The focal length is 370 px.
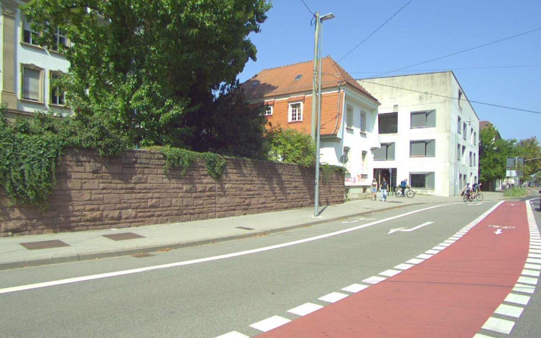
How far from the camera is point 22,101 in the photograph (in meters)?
27.6

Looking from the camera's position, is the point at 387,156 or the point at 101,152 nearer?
the point at 101,152

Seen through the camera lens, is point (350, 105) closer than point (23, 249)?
No

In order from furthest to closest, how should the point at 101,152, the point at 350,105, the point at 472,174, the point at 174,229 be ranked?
the point at 472,174 → the point at 350,105 → the point at 174,229 → the point at 101,152

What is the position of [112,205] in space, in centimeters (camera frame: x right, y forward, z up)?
(-477, 1076, -106)

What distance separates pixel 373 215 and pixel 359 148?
12.5 metres

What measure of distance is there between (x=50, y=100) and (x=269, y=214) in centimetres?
2379

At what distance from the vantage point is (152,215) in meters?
11.9

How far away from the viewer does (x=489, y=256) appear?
27.2 feet

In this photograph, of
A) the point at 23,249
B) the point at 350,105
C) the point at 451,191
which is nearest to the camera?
the point at 23,249

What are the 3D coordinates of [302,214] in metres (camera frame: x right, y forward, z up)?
(1.39, 16.75, -1.94)

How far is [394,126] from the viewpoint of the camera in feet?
156

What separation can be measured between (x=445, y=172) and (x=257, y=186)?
1324 inches

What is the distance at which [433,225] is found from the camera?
1404 centimetres

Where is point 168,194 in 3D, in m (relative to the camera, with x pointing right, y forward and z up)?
(-3.50, 12.39, -0.83)

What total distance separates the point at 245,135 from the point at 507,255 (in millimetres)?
12394

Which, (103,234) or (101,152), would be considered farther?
(101,152)

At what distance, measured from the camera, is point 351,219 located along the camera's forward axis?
16408 mm

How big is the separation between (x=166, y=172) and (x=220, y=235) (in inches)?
130

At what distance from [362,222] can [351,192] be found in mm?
14000

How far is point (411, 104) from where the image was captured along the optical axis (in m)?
46.1

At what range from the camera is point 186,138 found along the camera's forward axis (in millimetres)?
17082

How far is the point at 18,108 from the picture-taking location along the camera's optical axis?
27444mm
